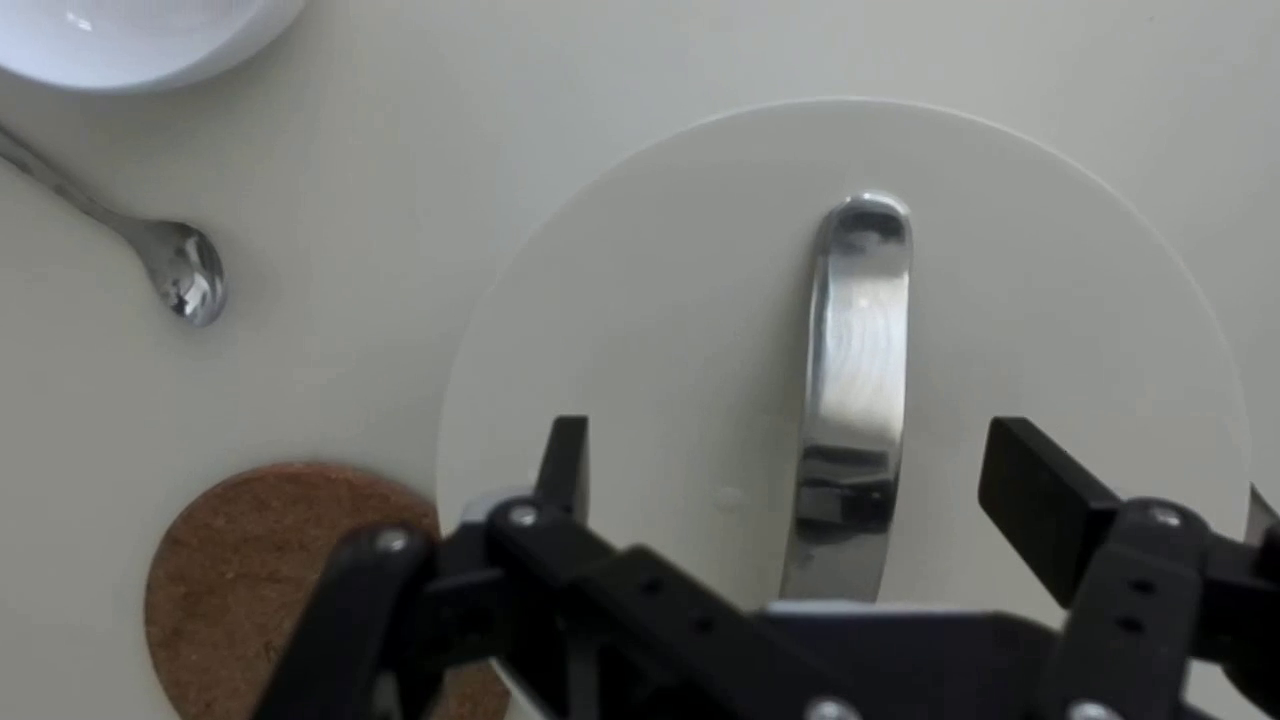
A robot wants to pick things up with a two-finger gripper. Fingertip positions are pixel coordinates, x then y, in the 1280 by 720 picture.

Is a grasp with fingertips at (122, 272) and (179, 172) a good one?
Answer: No

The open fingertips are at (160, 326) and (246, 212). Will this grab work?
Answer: Yes

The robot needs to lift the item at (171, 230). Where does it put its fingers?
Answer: [[160, 307], [222, 211]]

